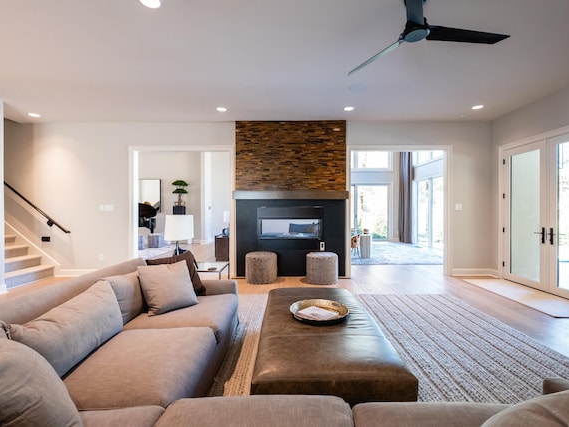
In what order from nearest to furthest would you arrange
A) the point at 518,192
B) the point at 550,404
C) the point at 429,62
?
the point at 550,404 < the point at 429,62 < the point at 518,192

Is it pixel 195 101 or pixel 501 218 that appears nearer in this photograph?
pixel 195 101

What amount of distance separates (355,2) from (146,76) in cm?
243

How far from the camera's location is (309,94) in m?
3.86

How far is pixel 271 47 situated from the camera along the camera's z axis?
2729 mm

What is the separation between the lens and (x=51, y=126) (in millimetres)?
4879

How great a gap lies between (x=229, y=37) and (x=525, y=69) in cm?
334

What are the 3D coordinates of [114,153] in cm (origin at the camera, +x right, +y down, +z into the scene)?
(-313, -110, 495)

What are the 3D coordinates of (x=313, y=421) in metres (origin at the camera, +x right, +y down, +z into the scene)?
(0.10, 0.72, 0.97)

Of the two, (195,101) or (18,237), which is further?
(18,237)

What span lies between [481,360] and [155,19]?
3.83 m

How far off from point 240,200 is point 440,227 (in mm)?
6099

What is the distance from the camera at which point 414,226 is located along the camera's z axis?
953 centimetres

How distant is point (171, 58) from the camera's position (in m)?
2.86

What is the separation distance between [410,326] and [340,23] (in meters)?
2.94

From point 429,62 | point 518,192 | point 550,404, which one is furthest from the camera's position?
point 518,192

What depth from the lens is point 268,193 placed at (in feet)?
16.0

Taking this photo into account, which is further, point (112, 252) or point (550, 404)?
point (112, 252)

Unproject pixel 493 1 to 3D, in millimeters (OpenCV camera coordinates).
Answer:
(1590, -1622, 2214)

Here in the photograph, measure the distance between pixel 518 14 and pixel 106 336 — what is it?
3.83m

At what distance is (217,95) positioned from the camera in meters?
3.82

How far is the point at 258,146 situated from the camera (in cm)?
497

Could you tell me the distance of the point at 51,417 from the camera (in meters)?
0.82
